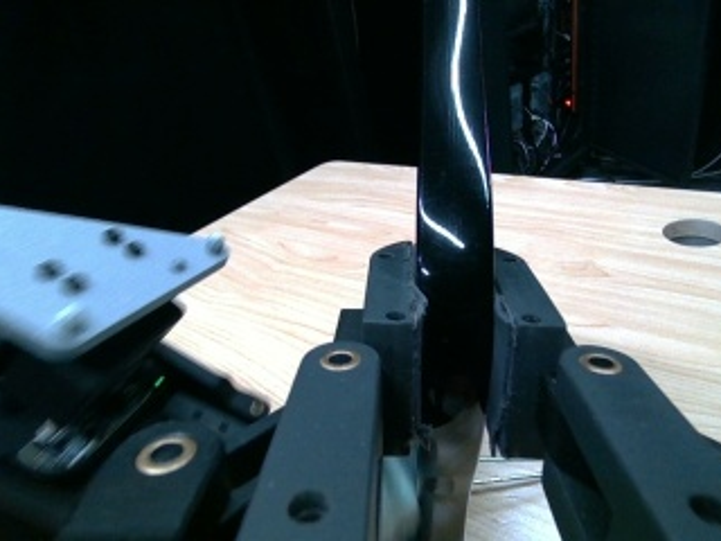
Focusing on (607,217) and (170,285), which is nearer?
(170,285)

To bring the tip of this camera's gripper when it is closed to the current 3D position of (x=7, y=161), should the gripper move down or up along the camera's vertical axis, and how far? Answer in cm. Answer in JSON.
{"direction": "up", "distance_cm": 20.9}

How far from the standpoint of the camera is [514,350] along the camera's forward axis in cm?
7.8

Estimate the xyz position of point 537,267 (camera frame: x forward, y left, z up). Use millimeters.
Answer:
(412, -153, 3)

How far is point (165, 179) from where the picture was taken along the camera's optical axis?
1201 mm

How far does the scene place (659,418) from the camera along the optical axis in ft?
0.19

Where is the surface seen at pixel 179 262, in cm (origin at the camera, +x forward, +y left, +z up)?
(14.3, 5.1, 0.2)

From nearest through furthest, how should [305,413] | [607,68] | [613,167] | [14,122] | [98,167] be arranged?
[305,413] < [14,122] < [98,167] < [607,68] < [613,167]

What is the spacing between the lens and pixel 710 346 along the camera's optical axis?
0.959ft

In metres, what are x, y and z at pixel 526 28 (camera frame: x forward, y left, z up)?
(1.774, -0.619, 0.906)

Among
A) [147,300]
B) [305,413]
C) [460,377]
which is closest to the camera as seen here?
[305,413]

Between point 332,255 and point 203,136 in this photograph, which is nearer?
point 332,255

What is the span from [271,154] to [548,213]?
1.07 metres

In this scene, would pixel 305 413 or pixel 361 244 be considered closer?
pixel 305 413

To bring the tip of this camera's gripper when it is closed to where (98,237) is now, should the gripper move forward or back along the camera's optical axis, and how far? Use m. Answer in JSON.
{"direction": "forward", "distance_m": 0.026}

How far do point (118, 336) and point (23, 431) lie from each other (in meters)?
0.04

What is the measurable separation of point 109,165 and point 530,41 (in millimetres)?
1524

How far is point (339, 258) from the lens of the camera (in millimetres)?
510

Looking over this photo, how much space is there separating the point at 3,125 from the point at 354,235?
0.80 meters

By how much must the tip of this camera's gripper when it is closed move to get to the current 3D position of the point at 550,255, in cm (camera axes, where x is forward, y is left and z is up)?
(31.1, -15.1, 1.9)

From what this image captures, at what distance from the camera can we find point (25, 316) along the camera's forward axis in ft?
0.37

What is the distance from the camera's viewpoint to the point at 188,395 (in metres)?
0.18

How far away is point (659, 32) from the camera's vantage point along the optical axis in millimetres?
1461

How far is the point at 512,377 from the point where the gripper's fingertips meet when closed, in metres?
0.04

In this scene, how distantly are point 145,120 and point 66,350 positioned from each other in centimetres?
116.9

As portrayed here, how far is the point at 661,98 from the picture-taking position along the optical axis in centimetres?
152.4

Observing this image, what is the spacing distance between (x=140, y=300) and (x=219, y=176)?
125.0cm
